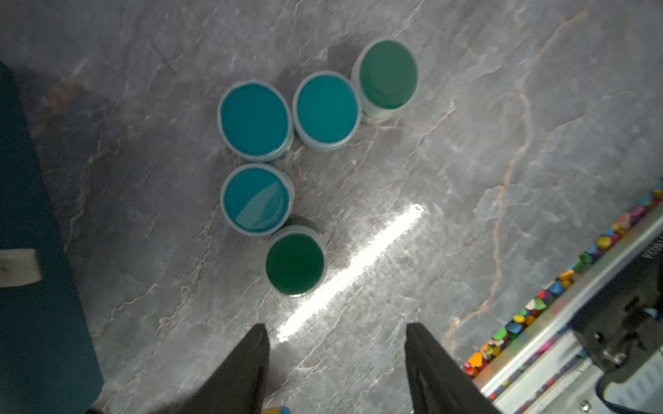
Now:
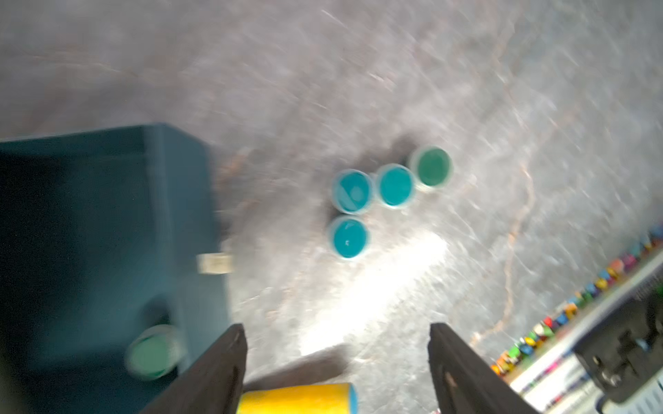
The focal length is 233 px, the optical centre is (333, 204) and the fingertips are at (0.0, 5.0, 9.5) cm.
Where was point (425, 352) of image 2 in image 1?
[393, 350]
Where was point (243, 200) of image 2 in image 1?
[90, 150]
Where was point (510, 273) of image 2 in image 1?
[499, 237]
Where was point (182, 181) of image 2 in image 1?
out of view
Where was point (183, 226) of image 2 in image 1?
out of view
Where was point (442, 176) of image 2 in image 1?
[404, 93]
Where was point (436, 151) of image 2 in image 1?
[393, 47]
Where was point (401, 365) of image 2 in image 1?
[359, 368]
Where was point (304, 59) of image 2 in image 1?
out of view
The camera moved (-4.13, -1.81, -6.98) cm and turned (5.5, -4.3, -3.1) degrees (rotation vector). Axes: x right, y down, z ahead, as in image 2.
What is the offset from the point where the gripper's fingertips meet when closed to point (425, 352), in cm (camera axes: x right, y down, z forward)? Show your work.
In image 1: (393, 350)
Lens distortion: small
With the camera's turn undone = (393, 350) rotated by (-5.5, 4.3, 3.1) degrees = (408, 391)
Shift in y = 391 - 352 = 39 px
Pixels from centre = 391 - 204 = 187 px
Depth = (focal length * move down - pixels from centre * move ahead) / shift = (233 * (-1.81) - 187 * (-6.98)) / 39 = (-421.73 - (-1305.26)) / 39 = 883.53 / 39 = 22.7 cm
Right of the camera ~ 9.0 cm
Down from the camera ~ 13.5 cm
Offset = (right, down, depth) - fingertips = (9.0, 13.5, 22.7) - (0.0, 5.0, 9.5) = (9.0, 8.5, 13.2) cm
Between the fingers? no
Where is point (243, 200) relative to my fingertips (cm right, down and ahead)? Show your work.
In image 1: (90, 150)
Lens distortion: small
With the camera's turn undone = (90, 150) rotated by (-5.5, 4.3, 3.1) degrees = (130, 165)
Shift in x = 130 - 243 = -113 px
Pixels from centre = 130 - 333 = -203 px
Depth = (focal length * move right - pixels from centre * move ahead) / shift = (233 * (-4.13) - (-203) * (-6.98)) / (-113) = (-962.29 - 1416.94) / (-113) = -2379.23 / (-113) = 21.1 cm
Right of the camera = (x - centre x) * depth / focal length = (243 - 333) * 21.1 / 233 = -8.2 cm
Down from the camera = (y - centre y) * depth / focal length = (200 - 204) * 21.1 / 233 = -0.4 cm
Offset = (right, down, depth) - fingertips = (-8.2, -0.4, 21.1) - (0.0, 5.0, 9.5) = (-8.2, -5.4, 11.6) cm
Between the fingers? no
